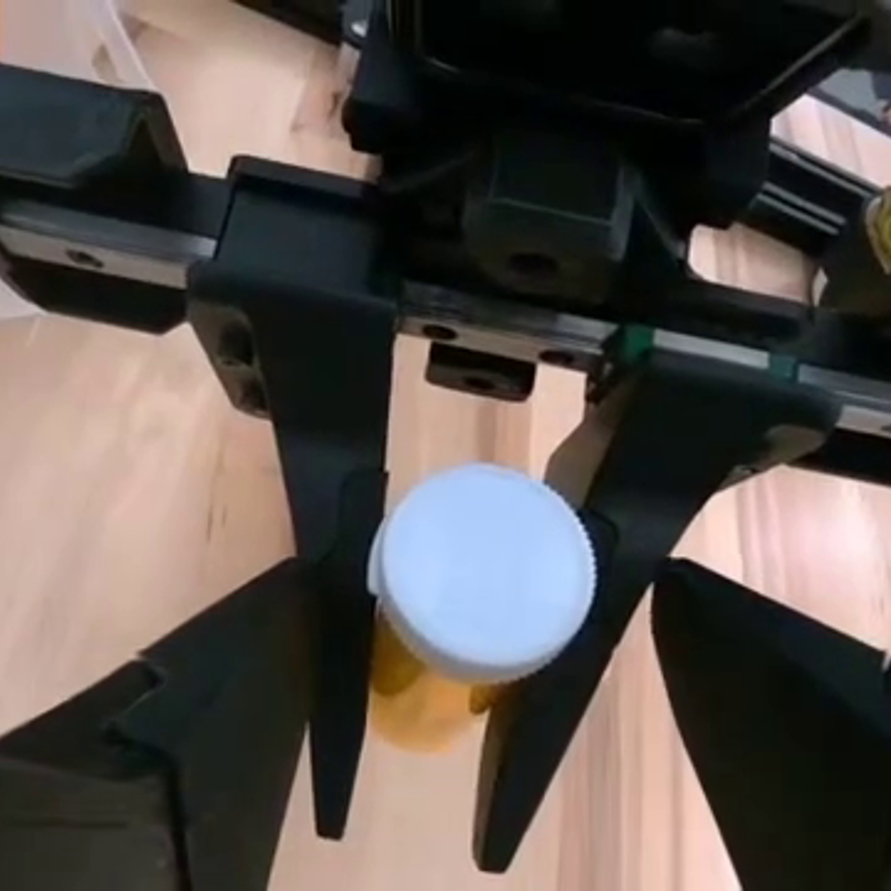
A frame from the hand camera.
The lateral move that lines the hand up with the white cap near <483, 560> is 0.3 centimeters left.
